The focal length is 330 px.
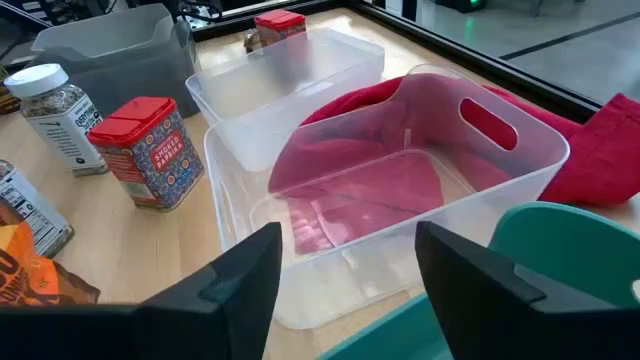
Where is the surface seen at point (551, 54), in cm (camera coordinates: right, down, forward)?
(160.9, -86.0, 221.0)

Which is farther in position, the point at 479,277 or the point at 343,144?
the point at 343,144

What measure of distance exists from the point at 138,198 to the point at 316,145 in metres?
0.169

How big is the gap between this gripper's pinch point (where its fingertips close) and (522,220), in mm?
104

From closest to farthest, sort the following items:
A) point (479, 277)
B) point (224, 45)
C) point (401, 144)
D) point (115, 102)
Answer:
point (479, 277) < point (401, 144) < point (115, 102) < point (224, 45)

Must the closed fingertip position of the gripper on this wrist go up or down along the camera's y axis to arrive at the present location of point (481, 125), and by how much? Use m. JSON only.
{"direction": "up", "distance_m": 0.060}

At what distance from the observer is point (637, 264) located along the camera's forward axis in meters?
0.136

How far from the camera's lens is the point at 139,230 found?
280 millimetres

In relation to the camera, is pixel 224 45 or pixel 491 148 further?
pixel 224 45

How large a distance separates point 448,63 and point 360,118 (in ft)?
0.766

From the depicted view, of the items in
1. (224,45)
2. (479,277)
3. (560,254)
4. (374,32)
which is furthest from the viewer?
(224,45)

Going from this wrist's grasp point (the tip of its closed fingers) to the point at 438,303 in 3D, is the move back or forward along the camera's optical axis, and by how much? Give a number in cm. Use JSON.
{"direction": "back", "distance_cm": 1.8}

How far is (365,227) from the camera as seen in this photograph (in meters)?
0.253

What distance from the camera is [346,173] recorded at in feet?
0.983

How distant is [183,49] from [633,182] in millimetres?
445

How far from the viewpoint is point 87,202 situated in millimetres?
316

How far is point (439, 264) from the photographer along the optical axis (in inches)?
3.53

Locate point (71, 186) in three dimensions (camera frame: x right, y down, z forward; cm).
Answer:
(-26.0, 0.8, 33.9)

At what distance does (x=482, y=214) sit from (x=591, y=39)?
9.913 feet

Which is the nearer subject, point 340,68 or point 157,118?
point 157,118

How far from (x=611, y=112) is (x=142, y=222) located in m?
0.381

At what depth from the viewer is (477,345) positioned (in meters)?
0.073

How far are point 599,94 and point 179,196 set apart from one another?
2.323 m

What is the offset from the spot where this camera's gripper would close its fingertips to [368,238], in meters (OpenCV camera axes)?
(0.014, 0.010, 0.046)

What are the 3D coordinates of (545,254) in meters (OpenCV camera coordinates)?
(0.115, 0.038, 0.163)

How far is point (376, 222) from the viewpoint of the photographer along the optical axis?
0.255 metres

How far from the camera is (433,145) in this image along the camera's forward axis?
30.5cm
